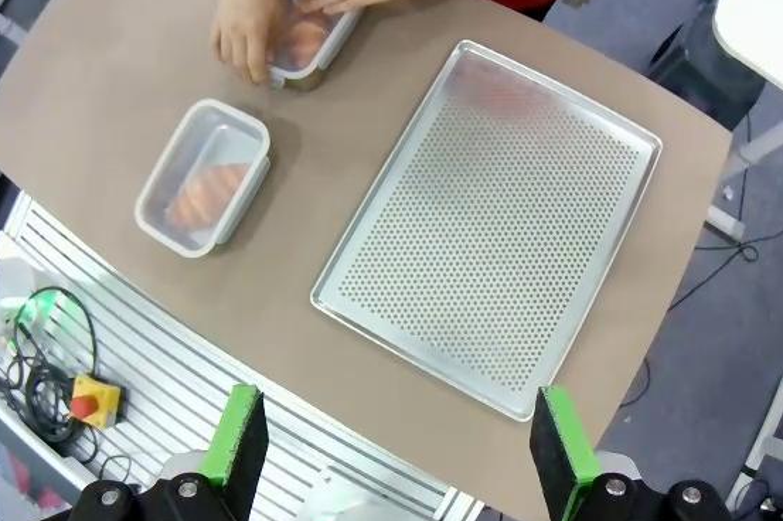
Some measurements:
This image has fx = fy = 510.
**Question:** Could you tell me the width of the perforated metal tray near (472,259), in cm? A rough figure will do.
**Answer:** 31 centimeters

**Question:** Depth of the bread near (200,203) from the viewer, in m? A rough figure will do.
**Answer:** 0.62 meters

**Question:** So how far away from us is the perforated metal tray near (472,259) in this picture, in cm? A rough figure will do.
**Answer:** 62 centimeters

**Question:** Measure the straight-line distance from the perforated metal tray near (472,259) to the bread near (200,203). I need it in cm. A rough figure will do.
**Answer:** 35 centimeters

